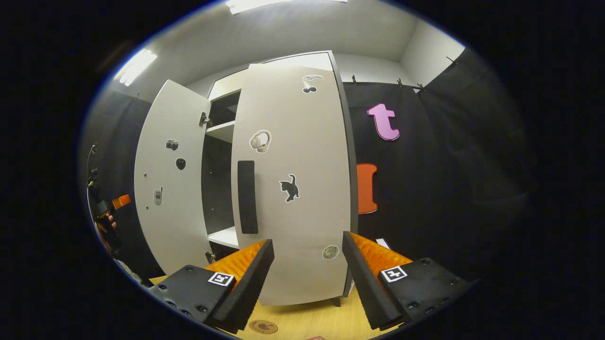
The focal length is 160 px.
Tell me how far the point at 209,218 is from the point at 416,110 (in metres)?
1.414

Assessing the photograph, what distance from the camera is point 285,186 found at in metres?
0.355

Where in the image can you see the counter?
[302, 323]

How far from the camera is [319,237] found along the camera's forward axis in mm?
343

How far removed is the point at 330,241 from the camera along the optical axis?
0.340m

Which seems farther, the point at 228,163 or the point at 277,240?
the point at 228,163

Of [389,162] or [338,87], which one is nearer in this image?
[338,87]

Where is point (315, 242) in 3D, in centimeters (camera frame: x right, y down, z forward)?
(2.9, 19.4, 34.2)

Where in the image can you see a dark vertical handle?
(247, 196)

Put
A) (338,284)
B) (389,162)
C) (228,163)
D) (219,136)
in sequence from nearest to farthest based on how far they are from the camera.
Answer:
(338,284) → (219,136) → (228,163) → (389,162)

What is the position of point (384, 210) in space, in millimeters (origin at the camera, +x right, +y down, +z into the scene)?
(470, 242, 756)

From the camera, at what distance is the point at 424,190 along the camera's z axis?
0.703 metres

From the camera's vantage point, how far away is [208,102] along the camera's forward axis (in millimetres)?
467

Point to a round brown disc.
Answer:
(263,326)

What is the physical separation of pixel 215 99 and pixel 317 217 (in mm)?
635

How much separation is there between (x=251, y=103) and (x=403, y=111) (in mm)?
969

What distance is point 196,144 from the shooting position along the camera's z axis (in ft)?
1.465

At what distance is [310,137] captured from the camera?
0.364 metres

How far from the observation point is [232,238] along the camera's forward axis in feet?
1.603

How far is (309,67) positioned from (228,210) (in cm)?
75.2
